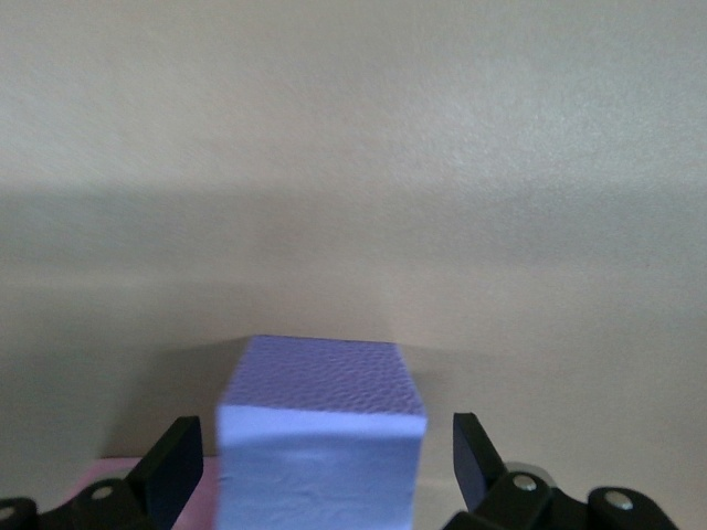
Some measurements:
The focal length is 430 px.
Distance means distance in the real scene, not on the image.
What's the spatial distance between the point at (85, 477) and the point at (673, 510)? 27.5 cm
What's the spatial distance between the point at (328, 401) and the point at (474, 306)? 8.2 cm
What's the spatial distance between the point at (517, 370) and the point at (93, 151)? 19.5 cm
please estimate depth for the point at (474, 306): 18.1 cm
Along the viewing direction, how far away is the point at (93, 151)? 16.0 cm
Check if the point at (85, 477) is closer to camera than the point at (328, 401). No
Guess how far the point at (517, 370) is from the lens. 18.8 cm
